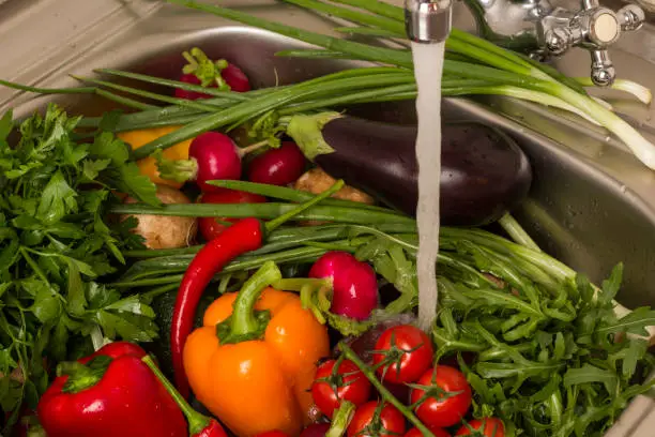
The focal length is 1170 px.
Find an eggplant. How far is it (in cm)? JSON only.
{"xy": [395, 166], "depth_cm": 77.9}
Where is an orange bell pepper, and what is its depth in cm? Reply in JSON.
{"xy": [150, 161], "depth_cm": 82.7}
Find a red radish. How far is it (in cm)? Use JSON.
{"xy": [207, 161], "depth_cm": 81.3}
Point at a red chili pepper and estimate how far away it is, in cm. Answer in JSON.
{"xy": [202, 277], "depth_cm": 76.9}
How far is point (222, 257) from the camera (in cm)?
77.1
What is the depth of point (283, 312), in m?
0.742
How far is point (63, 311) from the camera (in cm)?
73.0
